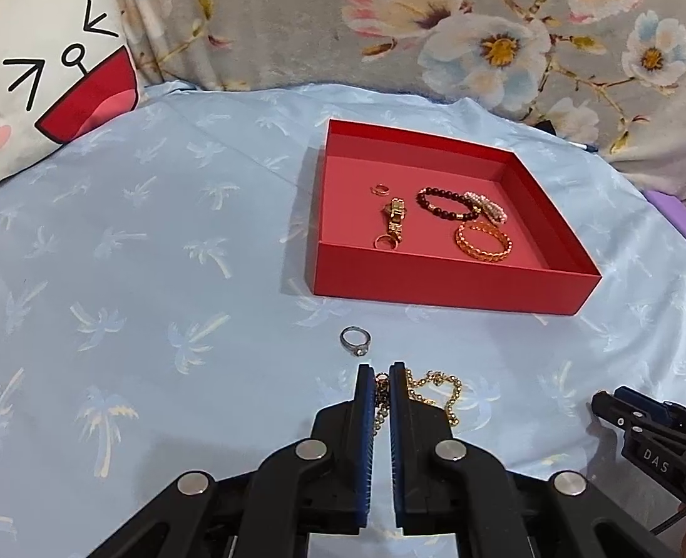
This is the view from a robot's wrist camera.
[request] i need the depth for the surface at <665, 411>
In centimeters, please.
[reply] 18.9 cm
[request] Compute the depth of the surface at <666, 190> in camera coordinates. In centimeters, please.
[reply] 61.3 cm
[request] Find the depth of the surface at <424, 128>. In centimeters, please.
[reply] 50.8 cm
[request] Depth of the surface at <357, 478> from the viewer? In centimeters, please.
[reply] 7.0 cm
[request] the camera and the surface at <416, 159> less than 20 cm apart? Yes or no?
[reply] no
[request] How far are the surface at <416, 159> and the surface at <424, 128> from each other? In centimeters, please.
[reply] 8.5 cm
